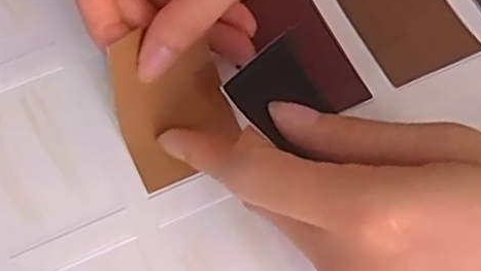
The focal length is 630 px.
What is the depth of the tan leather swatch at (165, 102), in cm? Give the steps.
Edge pixels: (137, 30), (193, 175)
Real span ≈ 6.6 cm
Span in pixels = √((193 − 137)² + (175 − 30)²) = 155 px
Depth = focal length × real span / span in pixels = 630 × 6.6 / 155 = 26.8 cm
